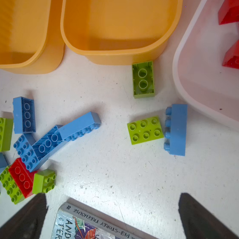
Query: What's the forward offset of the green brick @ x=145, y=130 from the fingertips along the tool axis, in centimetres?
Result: about 12.1 centimetres
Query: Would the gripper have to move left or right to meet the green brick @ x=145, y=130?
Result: right
